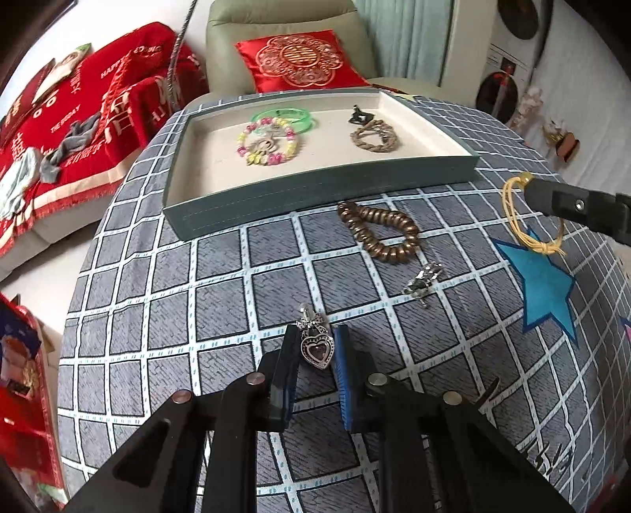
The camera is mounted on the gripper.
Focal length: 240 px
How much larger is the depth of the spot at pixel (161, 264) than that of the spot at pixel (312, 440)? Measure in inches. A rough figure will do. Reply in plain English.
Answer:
The spot at pixel (161, 264) is 2 inches farther back.
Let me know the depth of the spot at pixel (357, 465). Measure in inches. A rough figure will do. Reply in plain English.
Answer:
Somewhere near 4 inches.
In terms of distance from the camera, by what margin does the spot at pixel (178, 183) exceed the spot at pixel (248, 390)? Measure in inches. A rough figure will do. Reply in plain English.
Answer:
4 inches more distance.
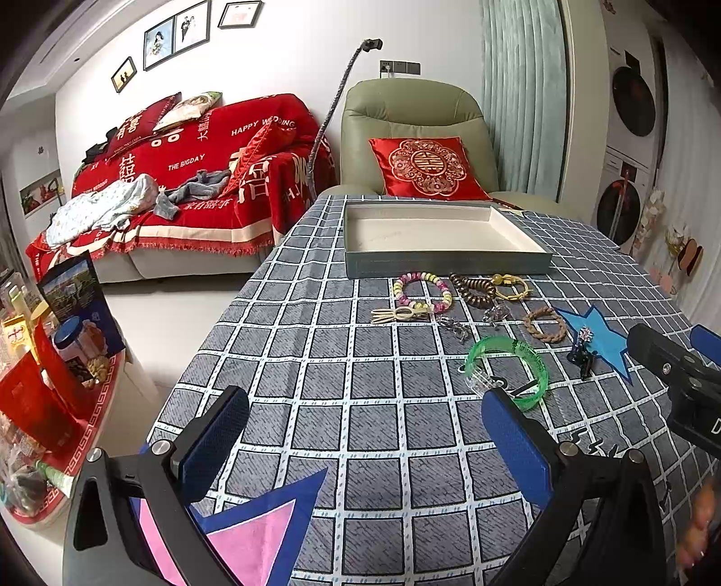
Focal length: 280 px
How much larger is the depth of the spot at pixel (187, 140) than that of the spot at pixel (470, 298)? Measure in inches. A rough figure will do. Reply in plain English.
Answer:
The spot at pixel (187, 140) is 39 inches farther back.
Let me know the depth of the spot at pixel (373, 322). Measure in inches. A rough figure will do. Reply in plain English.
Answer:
Somewhere near 11 inches.
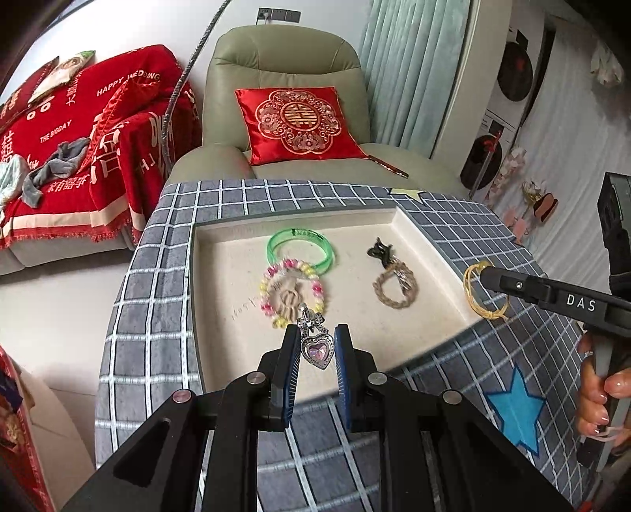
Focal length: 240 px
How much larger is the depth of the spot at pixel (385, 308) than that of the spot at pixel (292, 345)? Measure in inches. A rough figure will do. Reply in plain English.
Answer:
The spot at pixel (385, 308) is 6 inches farther back.
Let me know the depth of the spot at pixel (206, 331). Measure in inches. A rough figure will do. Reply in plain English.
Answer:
Somewhere near 8 inches.
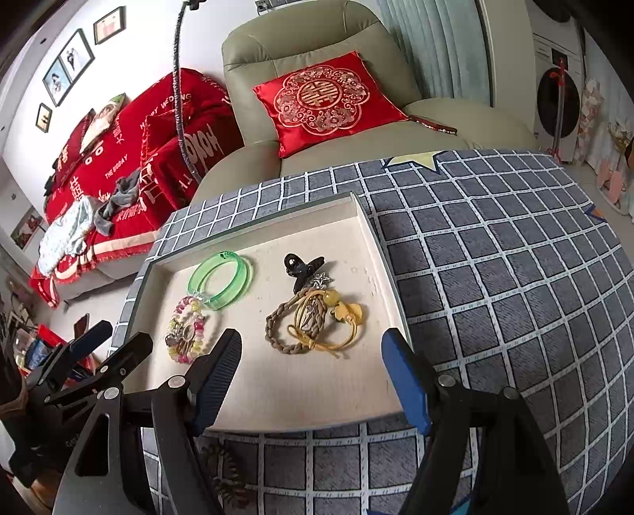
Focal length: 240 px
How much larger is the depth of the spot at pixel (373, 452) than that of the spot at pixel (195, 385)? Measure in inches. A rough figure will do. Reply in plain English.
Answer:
The spot at pixel (373, 452) is 2 inches farther back.
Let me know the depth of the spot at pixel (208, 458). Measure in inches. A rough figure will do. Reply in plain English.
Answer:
Somewhere near 6 inches.
